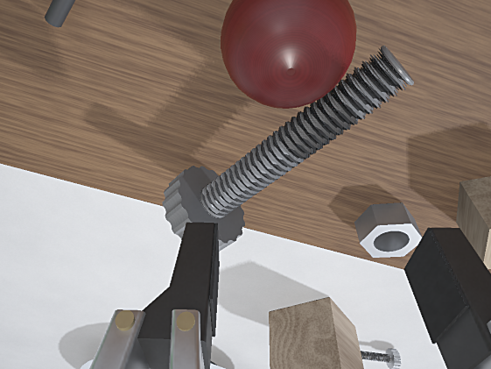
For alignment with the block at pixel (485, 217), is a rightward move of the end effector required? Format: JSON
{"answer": true}
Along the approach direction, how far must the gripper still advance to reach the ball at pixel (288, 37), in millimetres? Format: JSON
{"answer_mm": 15}
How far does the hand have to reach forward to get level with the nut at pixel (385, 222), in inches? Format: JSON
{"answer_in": 1.5}
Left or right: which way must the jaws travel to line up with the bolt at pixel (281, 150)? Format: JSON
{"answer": "left"}
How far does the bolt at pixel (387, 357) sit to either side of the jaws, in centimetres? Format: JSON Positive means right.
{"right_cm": 9.2}
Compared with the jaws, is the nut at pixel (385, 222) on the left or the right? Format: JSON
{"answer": "right"}
